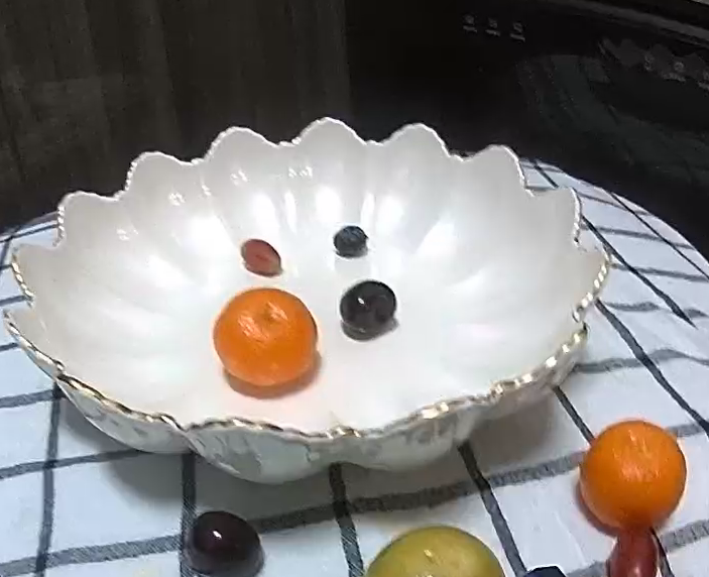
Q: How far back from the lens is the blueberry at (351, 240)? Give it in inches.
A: Approx. 14.8 inches
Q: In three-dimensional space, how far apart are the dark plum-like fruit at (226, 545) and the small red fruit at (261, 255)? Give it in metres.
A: Approx. 0.198 metres
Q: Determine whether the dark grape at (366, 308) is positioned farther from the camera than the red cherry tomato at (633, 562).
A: Yes
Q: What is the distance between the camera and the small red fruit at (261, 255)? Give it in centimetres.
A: Approx. 36.3 centimetres
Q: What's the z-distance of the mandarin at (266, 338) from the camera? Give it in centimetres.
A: Approx. 26.7 centimetres
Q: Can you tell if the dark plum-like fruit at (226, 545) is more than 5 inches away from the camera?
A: Yes
